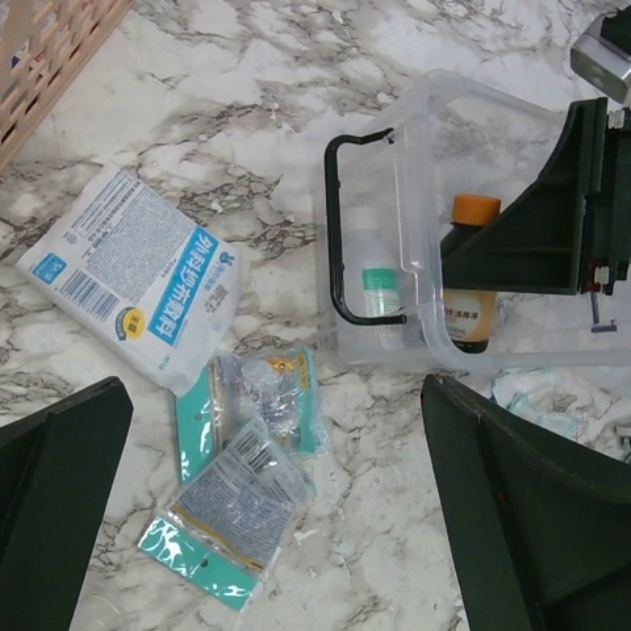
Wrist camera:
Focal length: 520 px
### If someone behind the camera can't find the brown medicine bottle at 471,309, should I say check to the left or right of the small white bottle at 371,270?
right

### If the picture were rotated 90 degrees clockwise, would the small white bottle at 371,270 appear below or above the brown medicine bottle at 471,309?
above

